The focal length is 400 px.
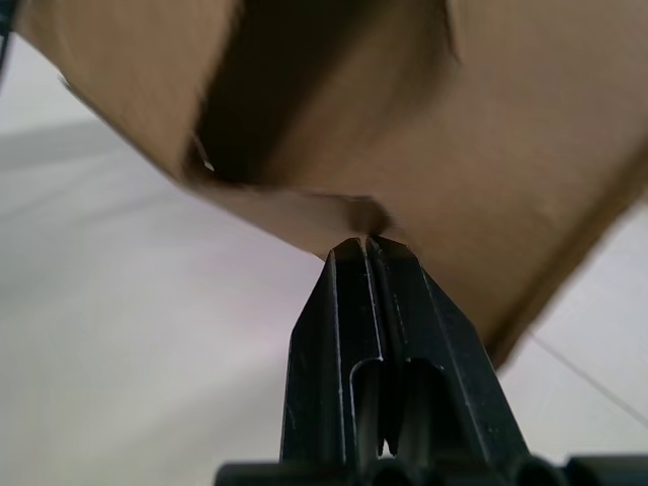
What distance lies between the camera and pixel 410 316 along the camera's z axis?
0.213 feet

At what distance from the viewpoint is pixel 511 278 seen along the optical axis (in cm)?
9.7

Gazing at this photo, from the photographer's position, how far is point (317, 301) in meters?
0.07

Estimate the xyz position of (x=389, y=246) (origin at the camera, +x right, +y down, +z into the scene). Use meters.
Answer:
(0.014, 0.001, 0.084)

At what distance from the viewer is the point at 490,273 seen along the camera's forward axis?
0.318 feet

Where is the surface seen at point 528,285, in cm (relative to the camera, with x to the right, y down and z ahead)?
(5.0, 1.1, 9.7)

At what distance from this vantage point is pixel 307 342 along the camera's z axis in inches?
2.51

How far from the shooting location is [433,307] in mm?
68

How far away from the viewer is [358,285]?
72mm

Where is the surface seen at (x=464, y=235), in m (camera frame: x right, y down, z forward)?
(0.034, -0.001, 0.096)

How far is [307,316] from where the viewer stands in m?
0.07

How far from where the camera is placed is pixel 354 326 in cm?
6.4

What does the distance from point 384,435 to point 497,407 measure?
19 millimetres
